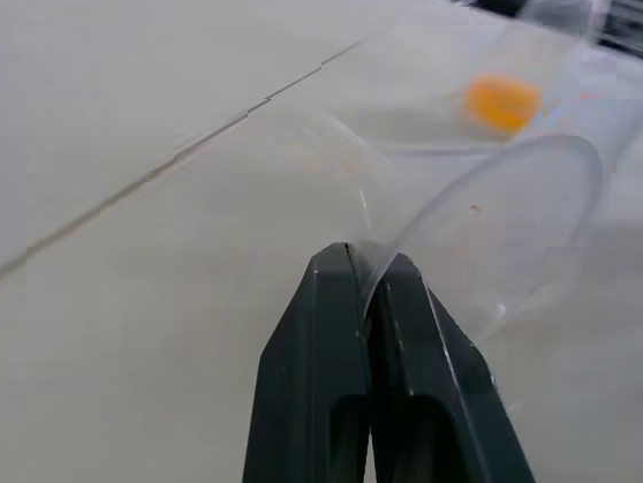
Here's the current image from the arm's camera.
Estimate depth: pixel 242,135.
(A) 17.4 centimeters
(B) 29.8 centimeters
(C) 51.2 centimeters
(B) 29.8 centimeters
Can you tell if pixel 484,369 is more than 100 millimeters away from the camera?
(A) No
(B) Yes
(A) No
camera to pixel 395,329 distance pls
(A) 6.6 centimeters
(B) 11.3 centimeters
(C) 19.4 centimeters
(A) 6.6 centimeters
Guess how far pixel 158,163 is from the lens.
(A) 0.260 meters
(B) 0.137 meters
(A) 0.260 meters
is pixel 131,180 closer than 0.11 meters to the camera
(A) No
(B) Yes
(A) No
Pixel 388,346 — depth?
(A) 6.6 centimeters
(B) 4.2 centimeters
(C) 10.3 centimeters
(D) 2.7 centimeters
(A) 6.6 centimeters
